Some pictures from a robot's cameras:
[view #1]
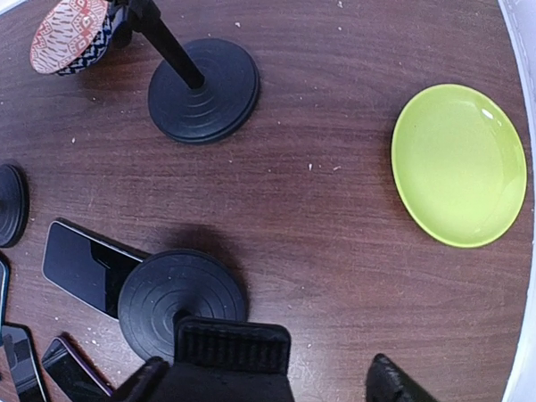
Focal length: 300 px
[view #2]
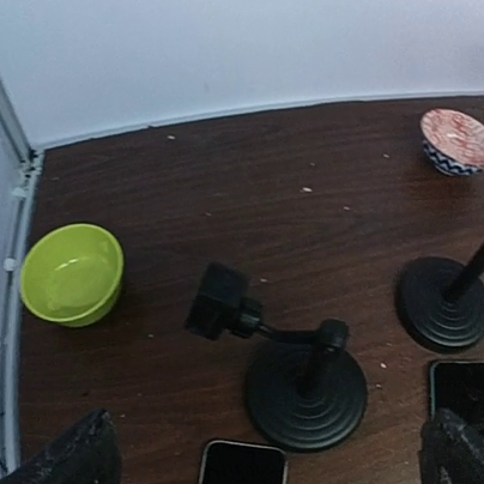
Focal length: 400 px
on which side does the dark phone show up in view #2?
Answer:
right
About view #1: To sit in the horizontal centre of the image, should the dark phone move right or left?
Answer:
right
